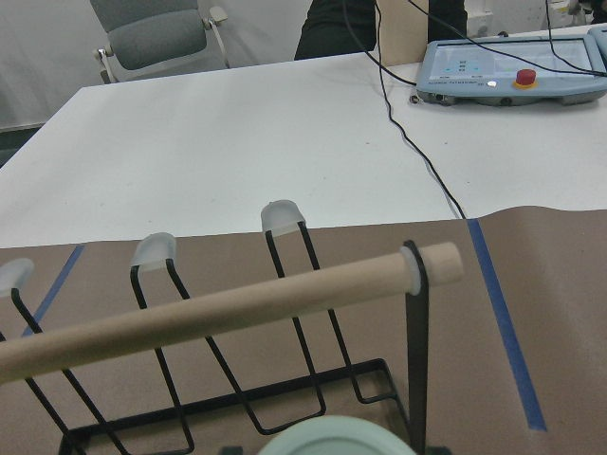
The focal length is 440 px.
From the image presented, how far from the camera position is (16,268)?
0.708 ft

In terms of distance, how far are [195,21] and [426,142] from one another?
66.62 inches

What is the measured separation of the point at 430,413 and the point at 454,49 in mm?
790

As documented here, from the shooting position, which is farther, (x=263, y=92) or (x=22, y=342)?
(x=263, y=92)

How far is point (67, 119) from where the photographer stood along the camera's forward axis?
0.991 metres

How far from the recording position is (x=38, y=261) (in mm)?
466

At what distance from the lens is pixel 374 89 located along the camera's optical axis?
34.46 inches

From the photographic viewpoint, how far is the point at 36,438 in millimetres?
314

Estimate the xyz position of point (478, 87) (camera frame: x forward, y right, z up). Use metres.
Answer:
(0.748, 0.296, 0.242)

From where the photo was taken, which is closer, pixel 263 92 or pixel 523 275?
pixel 523 275

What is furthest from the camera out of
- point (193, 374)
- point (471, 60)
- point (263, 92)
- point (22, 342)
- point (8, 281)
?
point (263, 92)

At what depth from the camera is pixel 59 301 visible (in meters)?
0.416

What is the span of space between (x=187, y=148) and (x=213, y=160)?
0.268 ft

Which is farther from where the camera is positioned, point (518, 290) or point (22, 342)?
point (518, 290)

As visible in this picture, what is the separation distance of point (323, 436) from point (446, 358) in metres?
0.175

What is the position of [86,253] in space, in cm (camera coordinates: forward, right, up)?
(46.3, -22.8, -2.5)

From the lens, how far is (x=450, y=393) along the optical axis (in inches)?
11.63

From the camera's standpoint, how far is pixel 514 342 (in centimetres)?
31.6

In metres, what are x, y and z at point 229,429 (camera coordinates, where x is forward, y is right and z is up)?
(0.297, -0.050, -0.135)

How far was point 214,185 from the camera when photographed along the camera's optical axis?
2.333 feet

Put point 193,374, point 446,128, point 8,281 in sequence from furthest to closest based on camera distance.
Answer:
point 446,128, point 193,374, point 8,281

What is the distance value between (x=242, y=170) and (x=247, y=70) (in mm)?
419

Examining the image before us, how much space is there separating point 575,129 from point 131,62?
6.290 ft
